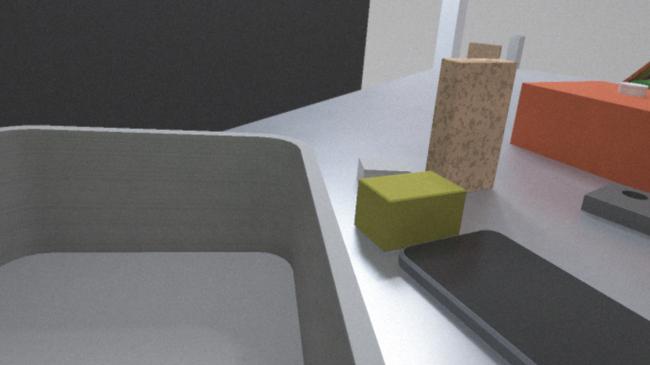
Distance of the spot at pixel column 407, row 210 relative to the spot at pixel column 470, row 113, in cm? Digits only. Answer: 10.9
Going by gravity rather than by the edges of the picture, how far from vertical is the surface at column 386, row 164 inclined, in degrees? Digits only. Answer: 90
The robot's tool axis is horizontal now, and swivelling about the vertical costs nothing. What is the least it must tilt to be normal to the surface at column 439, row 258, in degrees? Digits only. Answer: 90
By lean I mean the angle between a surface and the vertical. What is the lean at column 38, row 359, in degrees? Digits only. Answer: 90
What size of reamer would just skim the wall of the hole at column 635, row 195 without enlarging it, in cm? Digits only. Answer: 1.7
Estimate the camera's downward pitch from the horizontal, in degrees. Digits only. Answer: 22
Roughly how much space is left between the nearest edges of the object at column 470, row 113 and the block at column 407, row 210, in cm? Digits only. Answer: 3.3
